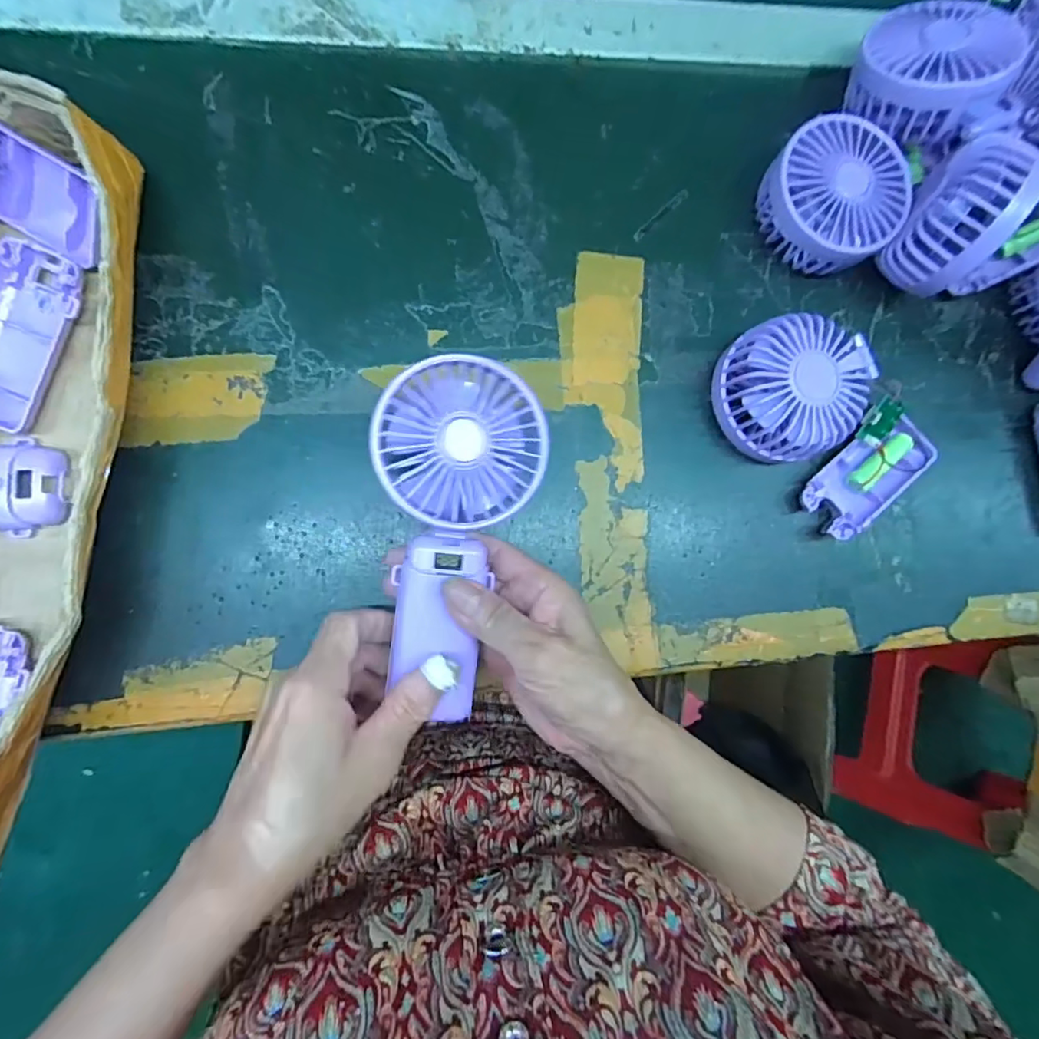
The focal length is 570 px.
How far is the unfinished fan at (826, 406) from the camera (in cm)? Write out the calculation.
Edges: (739, 336), (899, 498)
True size ~ 14.1 cm
Size in pixels = sqrt((899 - 739)**2 + (498 - 336)**2) = 228 px
Depth = focal length * true size / size in pixels = 570 * 14.1 / 228 = 35.2 cm
